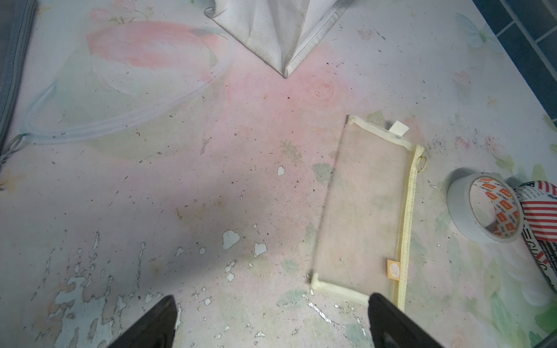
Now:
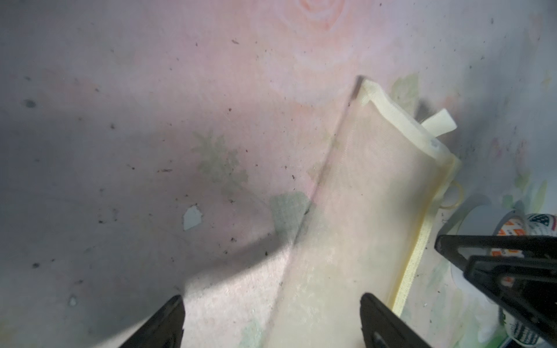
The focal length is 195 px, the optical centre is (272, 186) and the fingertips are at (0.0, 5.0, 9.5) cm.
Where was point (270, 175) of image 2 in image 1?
[311, 155]
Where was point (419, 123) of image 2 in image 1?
[387, 130]
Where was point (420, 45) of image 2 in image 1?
[378, 99]
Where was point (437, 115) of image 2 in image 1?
[394, 124]
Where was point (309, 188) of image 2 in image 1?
[331, 161]
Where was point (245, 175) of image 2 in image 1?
[300, 155]
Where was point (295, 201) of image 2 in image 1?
[324, 167]
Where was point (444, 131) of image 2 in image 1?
[404, 132]
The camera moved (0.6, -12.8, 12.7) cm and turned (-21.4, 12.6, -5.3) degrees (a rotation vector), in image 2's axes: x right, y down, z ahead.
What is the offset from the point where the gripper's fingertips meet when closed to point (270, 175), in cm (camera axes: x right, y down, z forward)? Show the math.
Match in image 1: (311, 155)
Lens distortion: small
With the camera's turn undone = (311, 155) rotated by (21.4, -12.6, 5.3) degrees = (276, 75)
Disparity in y = 75 - 175 = -100 px
Pixels from centre = 75 - 186 = -111 px
Depth = (focal length * move down - pixels from centre * move ahead) / disparity = (195 * (-12.8) - (-111) * 12.7) / (-100) = (-2496 - (-1409.7)) / (-100) = -1086.3 / (-100) = 10.9 cm
Right of the camera = (x - centre x) * depth / focal length = (270 - 272) * 10.9 / 195 = -0.1 cm
Down from the camera = (y - centre y) * depth / focal length = (175 - 186) * 10.9 / 195 = -0.6 cm
Offset = (right, down, depth) - fingertips = (-0.1, -0.6, 10.9) - (0.0, 5.0, 9.5) = (-0.1, -5.6, 1.4) cm
Between the fingers? no
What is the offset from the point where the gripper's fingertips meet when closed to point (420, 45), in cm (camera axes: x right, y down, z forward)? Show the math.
Match in image 1: (378, 99)
Lens distortion: small
With the camera's turn undone = (378, 99) rotated by (21.4, -12.6, 5.3) degrees = (359, 17)
Disparity in x = 359 - 420 = -61 px
Pixels from centre = 359 - 272 = 87 px
Depth = (focal length * move right - pixels from centre * move ahead) / disparity = (195 * 0.6 - 87 * 12.7) / (-61) = (117 - 1104.9) / (-61) = -987.9 / (-61) = 16.2 cm
Right of the camera ≈ 12.3 cm
Down from the camera ≈ -11.0 cm
Offset = (right, down, depth) - fingertips = (12.3, -11.0, 16.2) - (0.0, 5.0, 9.5) = (12.3, -16.0, 6.7) cm
Between the fingers? no
